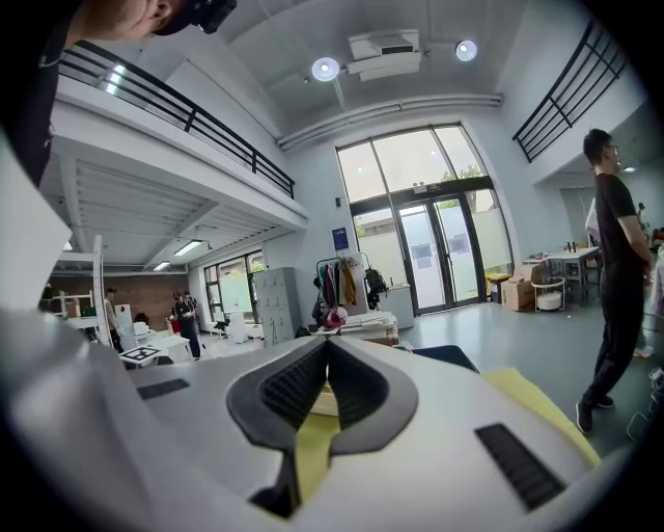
Q: what depth is the spot at pixel x=255, y=139 at
A: 2.72 m.
Q: From the camera's point of view, which is nearer: the spot at pixel x=287, y=180 or the spot at pixel x=429, y=250?
A: The spot at pixel x=429, y=250.
Q: Can you tell how far the spot at pixel x=396, y=148 is from the camera?
A: 3.22 m.
Q: Identify the one closer to the camera: the spot at pixel x=405, y=162 or the spot at pixel x=243, y=153.
A: The spot at pixel x=243, y=153.
Q: Work out how far the spot at pixel x=265, y=266 is from the camera's viewpoint.
A: 3.93 m.
Q: Between the spot at pixel x=243, y=153 and the spot at pixel x=287, y=180, how far is it?
A: 1.42 m.
